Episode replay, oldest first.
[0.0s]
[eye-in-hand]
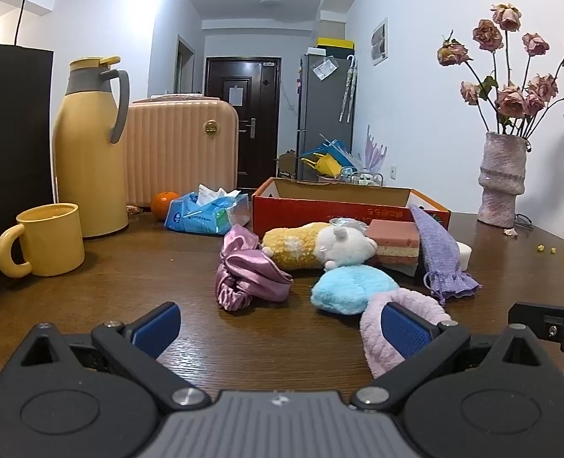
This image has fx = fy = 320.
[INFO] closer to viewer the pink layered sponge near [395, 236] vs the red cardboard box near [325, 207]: the pink layered sponge
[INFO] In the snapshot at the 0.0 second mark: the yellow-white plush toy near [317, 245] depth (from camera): 36.3 cm
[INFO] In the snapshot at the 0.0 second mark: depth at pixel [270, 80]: 444.2 cm
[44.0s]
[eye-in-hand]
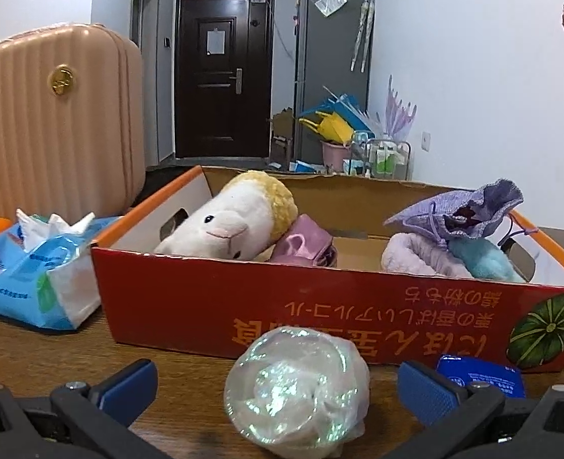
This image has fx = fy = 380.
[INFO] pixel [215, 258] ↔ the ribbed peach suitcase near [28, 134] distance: 28.2 cm
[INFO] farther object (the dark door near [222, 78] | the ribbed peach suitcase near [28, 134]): the dark door
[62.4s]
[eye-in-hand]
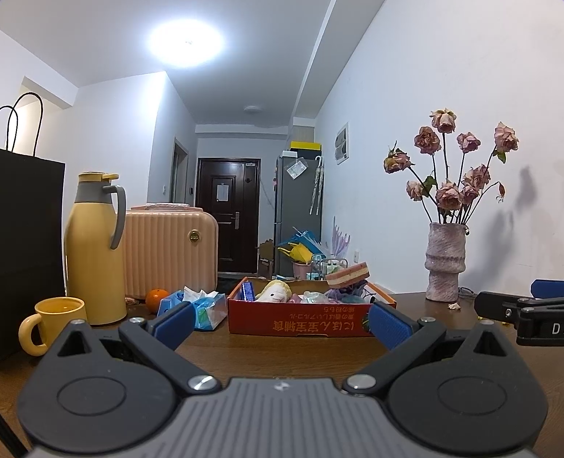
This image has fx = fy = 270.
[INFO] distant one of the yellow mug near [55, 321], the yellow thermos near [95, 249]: the yellow thermos
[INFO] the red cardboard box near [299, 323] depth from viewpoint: 48.8 cm
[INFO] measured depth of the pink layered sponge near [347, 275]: 52.5 cm
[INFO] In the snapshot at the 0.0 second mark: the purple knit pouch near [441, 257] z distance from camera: 34.4 cm
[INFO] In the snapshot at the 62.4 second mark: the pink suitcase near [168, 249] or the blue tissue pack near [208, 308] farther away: the pink suitcase
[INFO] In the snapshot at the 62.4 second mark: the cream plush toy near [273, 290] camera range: 53.6 cm
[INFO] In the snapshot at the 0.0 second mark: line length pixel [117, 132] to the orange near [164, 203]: 17.2 cm
